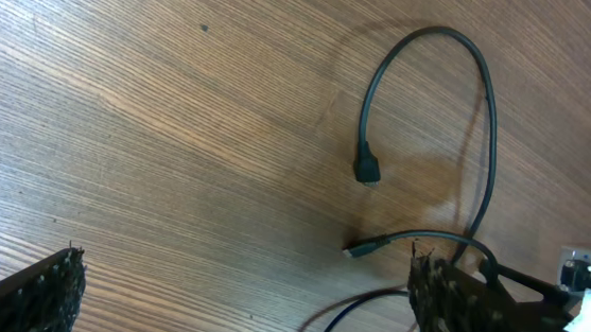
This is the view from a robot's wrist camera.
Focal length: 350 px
Tell me which way, left or right, the TCP should go for the connector @ (365, 166).
right
How far in the gripper's pointing direction does the connector @ (365, 166) lie beyond the fingertips (mm)?
approx. 202 mm
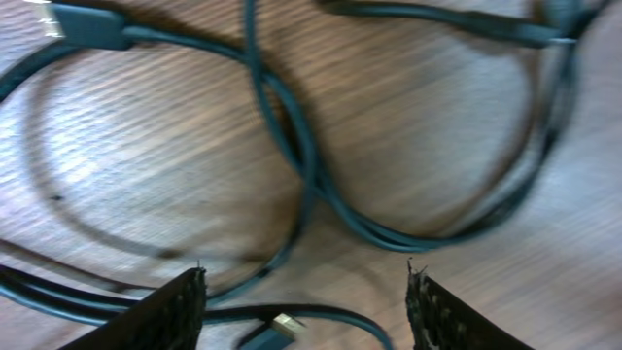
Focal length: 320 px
Tell me which way, left or right, the TCP should go for the connector @ (89, 25).
left
How far in the gripper's pointing direction does the connector @ (89, 25) lie beyond the fingertips (mm)?
approx. 46 mm
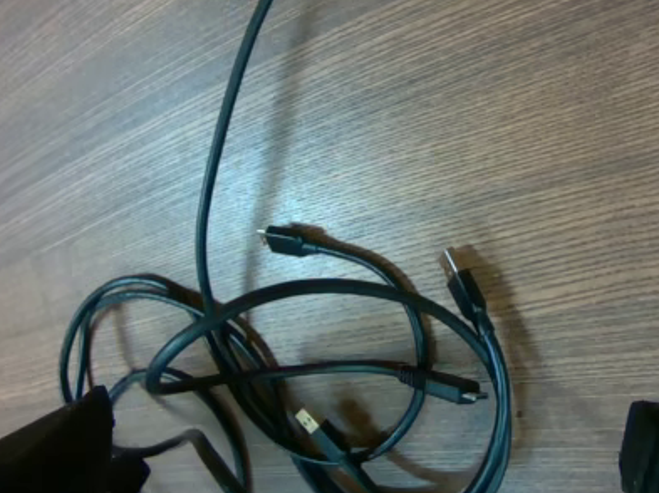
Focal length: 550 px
Tell me which way, left or right, the TCP should go for the connector @ (285, 240).
left
How far in the gripper's pointing direction does the connector @ (285, 240) lie beyond the fingertips (mm)?
approx. 176 mm
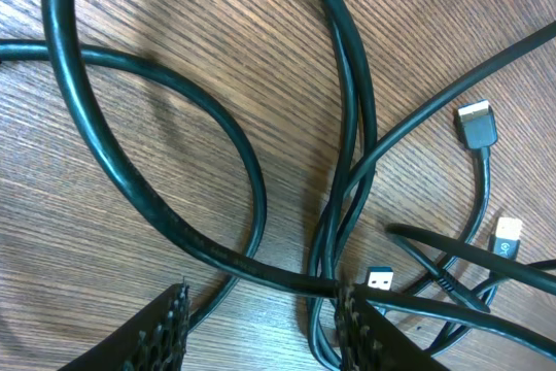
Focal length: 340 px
Tell me which way, left or right, the TCP should go for the connector @ (476, 120).
right
How far in the gripper's pointing direction does the connector @ (476, 120) lie beyond the fingertips (mm)?
approx. 85 mm
